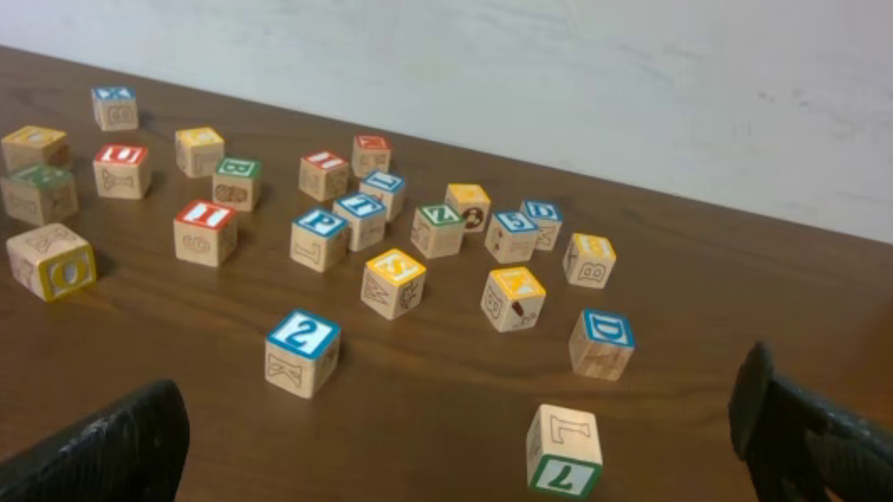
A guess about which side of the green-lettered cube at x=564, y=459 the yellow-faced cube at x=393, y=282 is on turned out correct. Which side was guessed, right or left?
left
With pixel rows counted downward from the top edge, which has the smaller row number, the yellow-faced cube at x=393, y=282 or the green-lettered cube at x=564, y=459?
the yellow-faced cube
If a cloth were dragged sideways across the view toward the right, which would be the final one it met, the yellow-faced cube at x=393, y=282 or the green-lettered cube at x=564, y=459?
the green-lettered cube
